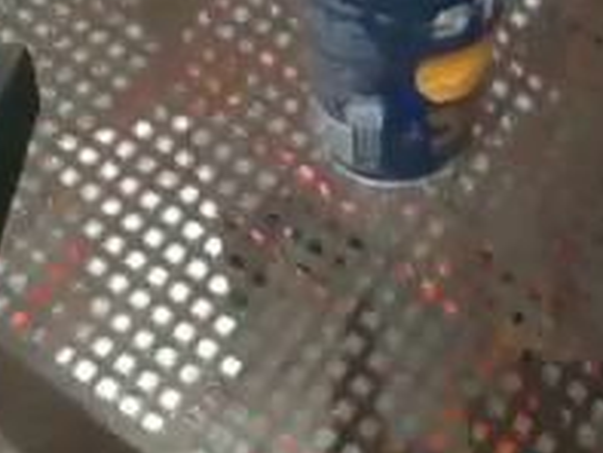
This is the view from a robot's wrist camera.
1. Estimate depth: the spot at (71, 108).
44.0cm.
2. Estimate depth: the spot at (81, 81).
44.4cm.
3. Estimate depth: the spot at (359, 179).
42.2cm.
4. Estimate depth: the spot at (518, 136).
42.2cm.
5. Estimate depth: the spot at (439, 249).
41.2cm.
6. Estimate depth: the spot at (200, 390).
39.9cm.
